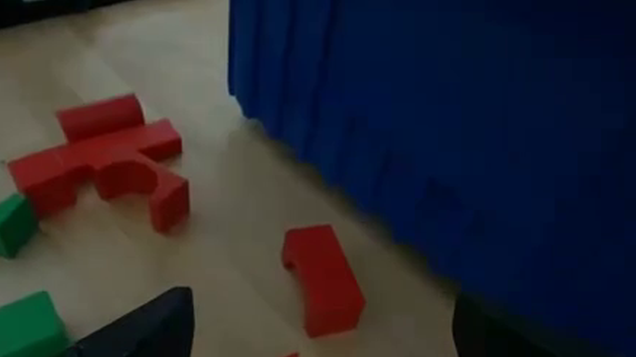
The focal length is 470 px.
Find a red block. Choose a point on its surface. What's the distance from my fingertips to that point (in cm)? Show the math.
Where the fingertips would meet: at (324, 309), depth ≈ 10.9 cm
Red block: at (312, 251), depth ≈ 28.8 cm
Ahead = object depth − fingertip depth = 28.8 − 10.9 = 17.9 cm
Right of the fingertips ≈ 1.0 cm
Down from the fingertips ≈ -0.5 cm
Straight-line distance = √(ahead² + right² + down²) = √(17.9² + 1.0² + (-0.5)²) = 17.9 cm
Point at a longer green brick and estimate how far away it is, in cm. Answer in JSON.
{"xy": [2, 343], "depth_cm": 22.8}
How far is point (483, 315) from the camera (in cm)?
9.1
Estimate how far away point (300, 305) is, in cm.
29.4
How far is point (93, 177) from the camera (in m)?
0.338
